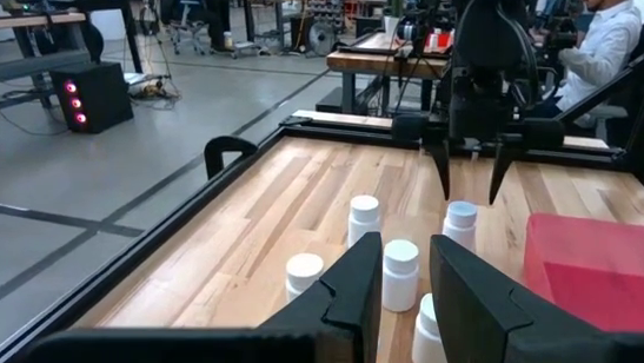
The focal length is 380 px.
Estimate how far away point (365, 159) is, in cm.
75.9
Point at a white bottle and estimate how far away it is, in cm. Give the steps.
Location: (400, 250)
Opposite edges: (399, 311), (401, 240)
Size in the image = √((401 - 399)² + (311 - 240)²) = 71 px
Actual size ≈ 7.8 cm
Depth = focal length × actual size / size in the image = 380 × 7.8 / 71 = 41.7 cm
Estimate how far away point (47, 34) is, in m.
2.993
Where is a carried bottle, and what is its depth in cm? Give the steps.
Location: (364, 220)
Opposite edges: (349, 221), (379, 221)
Size in the image = 379 - 349 = 30 px
Actual size ≈ 3.8 cm
Depth = focal length × actual size / size in the image = 380 × 3.8 / 30 = 48.1 cm
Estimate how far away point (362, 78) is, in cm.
240.0
